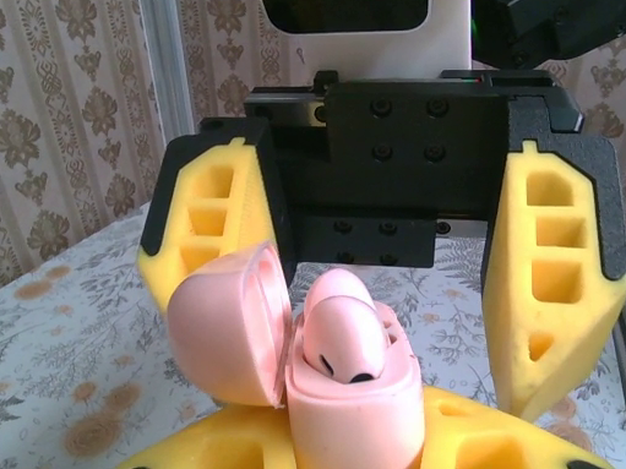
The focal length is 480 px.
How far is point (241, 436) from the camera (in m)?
0.071
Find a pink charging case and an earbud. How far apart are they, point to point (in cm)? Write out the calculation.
Pink charging case: pixel (358, 432), depth ≈ 6.2 cm
Earbud: pixel (343, 343), depth ≈ 6.7 cm
Difference in the image plane ≈ 1.0 cm
Depth difference = 6.7 − 6.2 = 0.5 cm
Straight-line distance = √(difference in the image plane² + depth difference²) = √(1.0² + 0.5²) = 1.1 cm
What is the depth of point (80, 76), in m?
0.666
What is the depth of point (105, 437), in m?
0.398
